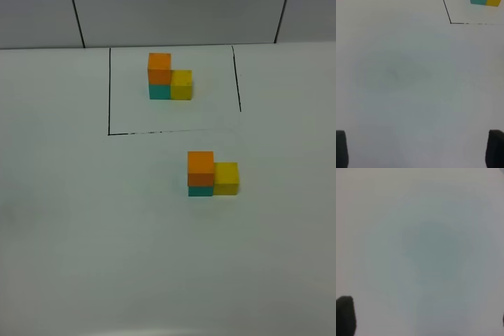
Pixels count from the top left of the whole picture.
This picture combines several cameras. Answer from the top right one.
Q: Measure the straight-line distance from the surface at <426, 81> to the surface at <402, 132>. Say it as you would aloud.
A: ten centimetres
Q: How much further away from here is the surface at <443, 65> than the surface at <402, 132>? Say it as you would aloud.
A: seven centimetres
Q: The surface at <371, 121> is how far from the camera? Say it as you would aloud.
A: twenty-six centimetres
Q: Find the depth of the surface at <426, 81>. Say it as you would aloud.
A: thirty-one centimetres
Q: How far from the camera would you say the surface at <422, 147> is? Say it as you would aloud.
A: twenty-five centimetres
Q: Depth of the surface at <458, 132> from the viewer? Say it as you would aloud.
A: twenty-seven centimetres
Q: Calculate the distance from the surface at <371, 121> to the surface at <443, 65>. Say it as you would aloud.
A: sixteen centimetres
